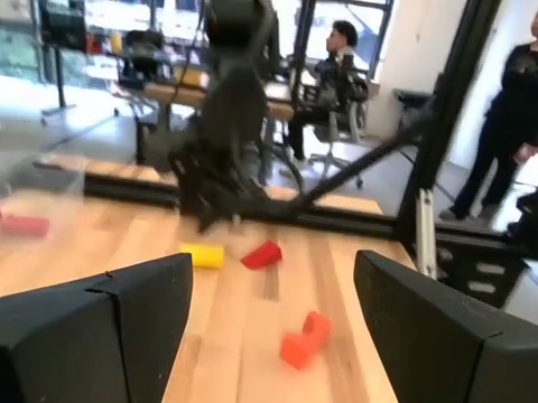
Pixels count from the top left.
[INFO] the small yellow block at <207, 255> sideways correction: 5.8 cm left.
[INFO] end effector to the small yellow block at <207, 255> axial: 36.7 cm.
